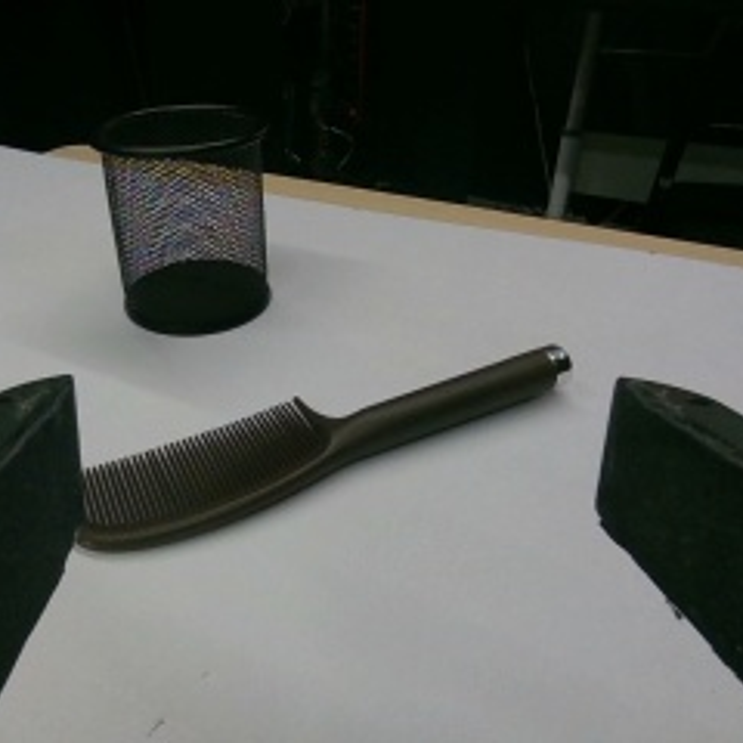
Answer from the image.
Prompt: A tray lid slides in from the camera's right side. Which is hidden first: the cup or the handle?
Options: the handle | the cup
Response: the handle

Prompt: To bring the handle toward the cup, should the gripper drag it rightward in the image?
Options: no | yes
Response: no

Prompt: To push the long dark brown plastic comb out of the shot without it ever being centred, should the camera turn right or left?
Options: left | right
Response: right

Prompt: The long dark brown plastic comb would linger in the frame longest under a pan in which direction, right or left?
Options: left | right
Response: left

